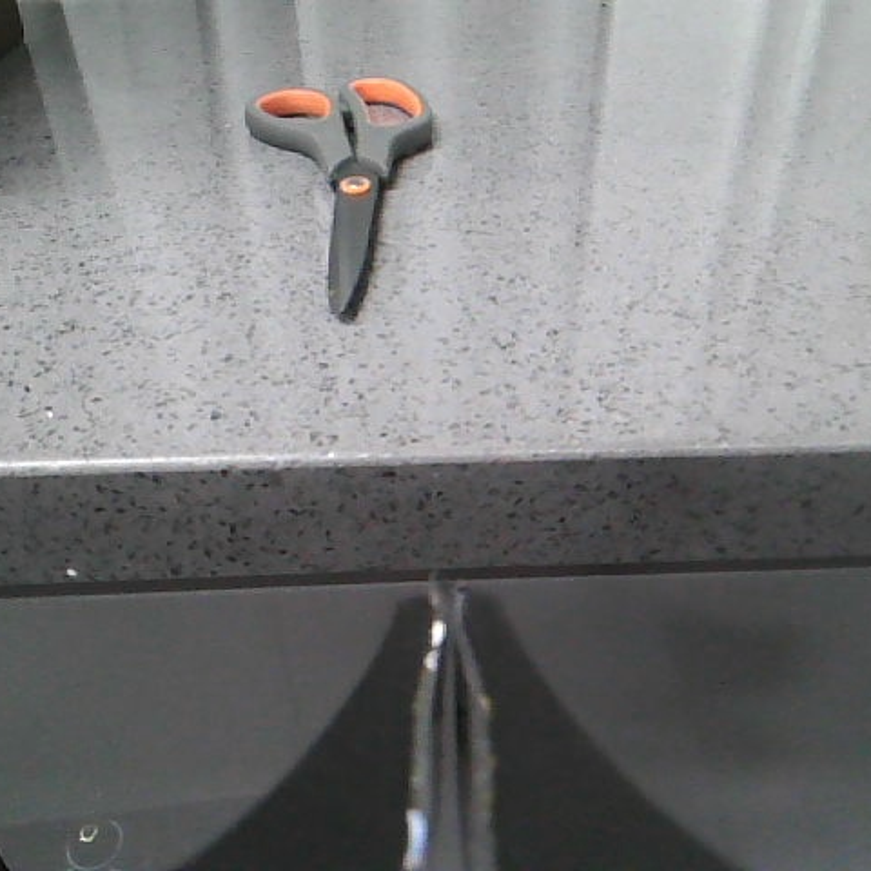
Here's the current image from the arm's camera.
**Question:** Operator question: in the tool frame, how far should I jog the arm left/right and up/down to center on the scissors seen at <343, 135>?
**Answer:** left 0.039 metres / up 0.051 metres

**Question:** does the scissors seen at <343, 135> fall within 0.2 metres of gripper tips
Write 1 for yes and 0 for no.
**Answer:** 0

